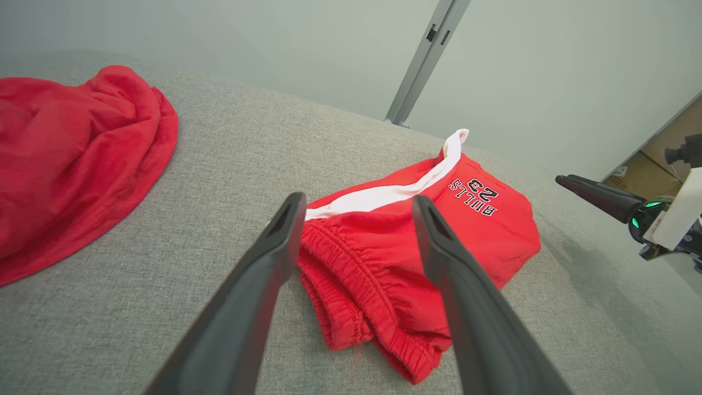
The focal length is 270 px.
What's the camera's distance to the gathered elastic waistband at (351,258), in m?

The gathered elastic waistband at (351,258) appears at a camera distance of 0.159 m.

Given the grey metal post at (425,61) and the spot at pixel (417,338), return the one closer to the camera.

In the depth comparison of the grey metal post at (425,61) and the spot at pixel (417,338), the closer one is the spot at pixel (417,338).

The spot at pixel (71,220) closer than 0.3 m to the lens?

Yes.

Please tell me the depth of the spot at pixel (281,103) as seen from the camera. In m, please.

The spot at pixel (281,103) is at a depth of 0.348 m.

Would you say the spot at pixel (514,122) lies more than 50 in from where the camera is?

No.

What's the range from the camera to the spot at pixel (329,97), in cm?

The distance between the lens and the spot at pixel (329,97) is 65.8 cm.

